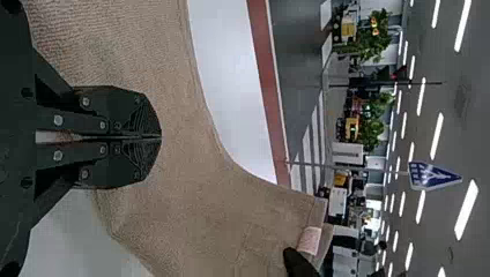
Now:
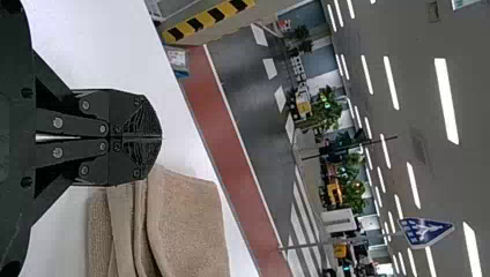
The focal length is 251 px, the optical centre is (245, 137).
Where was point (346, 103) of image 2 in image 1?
[397, 35]
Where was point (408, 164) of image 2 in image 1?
[440, 114]
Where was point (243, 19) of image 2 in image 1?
out of view
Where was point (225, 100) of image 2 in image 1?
out of view
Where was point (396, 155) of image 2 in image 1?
[431, 104]
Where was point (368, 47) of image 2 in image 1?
out of view
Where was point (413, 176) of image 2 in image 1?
[440, 126]
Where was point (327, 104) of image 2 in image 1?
[376, 31]
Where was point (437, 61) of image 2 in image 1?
out of view
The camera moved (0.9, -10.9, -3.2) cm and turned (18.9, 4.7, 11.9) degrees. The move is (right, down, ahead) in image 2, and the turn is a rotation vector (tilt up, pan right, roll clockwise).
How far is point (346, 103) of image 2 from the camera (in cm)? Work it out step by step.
Same point in image 1: (397, 35)
Lens distortion: small
Without the rotation = (397, 35) rotated by (-18.9, -4.7, -11.9) degrees = (346, 102)
Disparity in y = 102 - 103 = -1 px, too small to triangulate
Depth by eye ≈ 1283.4 cm
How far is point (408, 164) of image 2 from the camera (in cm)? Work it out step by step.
Same point in image 1: (440, 114)
Lens distortion: small
Without the rotation = (440, 114) rotated by (-18.9, -4.7, -11.9) degrees = (409, 160)
Disparity in y = 160 - 164 = -4 px, too small to triangulate
Depth by eye ≈ 631.0 cm
